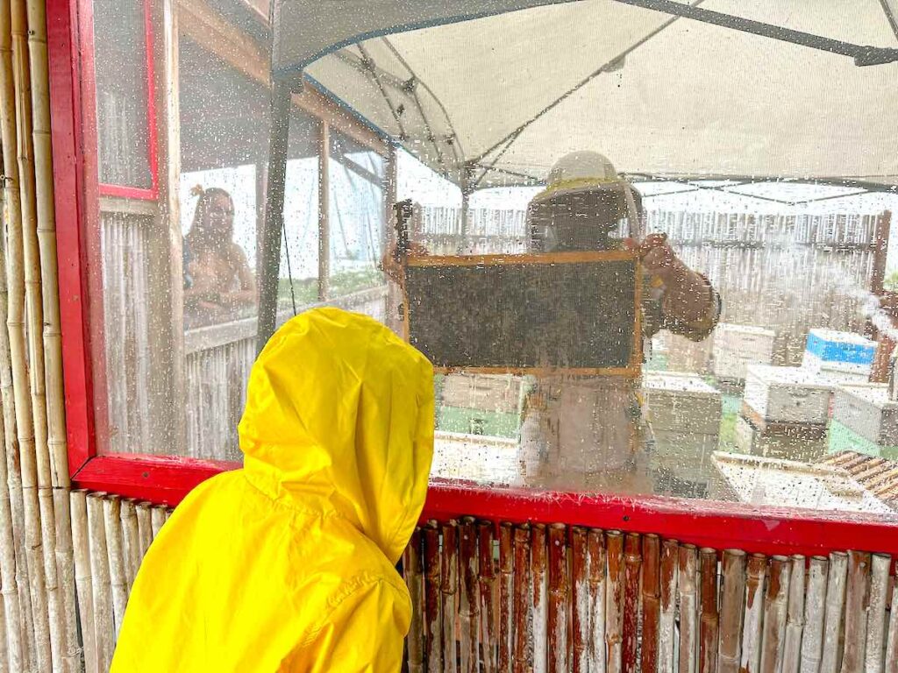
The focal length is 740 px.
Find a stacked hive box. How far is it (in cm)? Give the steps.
Location: (681, 430)
Edges: (677, 373), (687, 494)
Span in pixels = sqrt((687 - 677)^2 + (494 - 373)^2) = 121 px
Actual span: about 63.8 cm
Distance from the camera = focal length * actual span / span in pixels = 740 * 63.8 / 121 = 390.2 cm
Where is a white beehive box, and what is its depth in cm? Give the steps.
Location: (787, 395)
Edges: (745, 384), (829, 406)
Span in pixels = sqrt((829 - 745)^2 + (406 - 384)^2) = 87 px
Actual span: about 43.5 cm
Distance from the camera = focal length * actual span / span in pixels = 740 * 43.5 / 87 = 370.0 cm
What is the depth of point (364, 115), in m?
4.124
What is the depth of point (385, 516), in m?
3.170
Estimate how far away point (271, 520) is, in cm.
305.4
